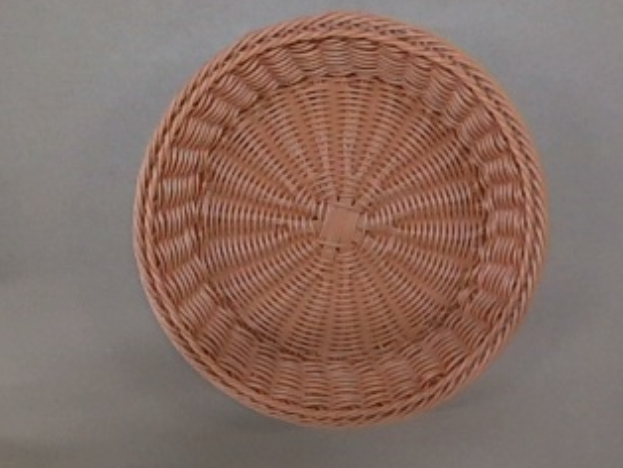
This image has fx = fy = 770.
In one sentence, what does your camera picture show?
It shows an empty round wicker basket seen from above on a plain grey background.

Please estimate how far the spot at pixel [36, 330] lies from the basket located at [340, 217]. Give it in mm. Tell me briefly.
Roughly 257 mm.

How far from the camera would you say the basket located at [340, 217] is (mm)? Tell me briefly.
Around 588 mm.

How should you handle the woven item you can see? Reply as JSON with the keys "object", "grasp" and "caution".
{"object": "round wicker basket", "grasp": "pinch the braided rim from one side", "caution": "grip gently so the weave is not crushed or snagged"}

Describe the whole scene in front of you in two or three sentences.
A round, reddish-brown woven object with a raised, braided rim sits on a plain grey surface. Its inside is empty, with ribs spreading out from a small square patch at the centre. Nothing else stands out around it.

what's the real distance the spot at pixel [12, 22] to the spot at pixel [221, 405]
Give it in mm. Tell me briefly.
They're about 330 mm apart.

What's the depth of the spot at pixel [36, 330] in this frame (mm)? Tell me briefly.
The spot at pixel [36, 330] sits about 616 mm away.

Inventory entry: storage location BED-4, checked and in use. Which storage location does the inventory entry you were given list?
The entry lists storage location BED-4.

